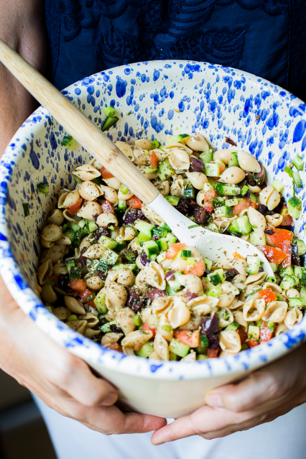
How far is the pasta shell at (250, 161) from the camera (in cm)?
65.5
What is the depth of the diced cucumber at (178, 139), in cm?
66.7
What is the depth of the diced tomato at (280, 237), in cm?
63.1
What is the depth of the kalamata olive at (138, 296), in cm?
60.0
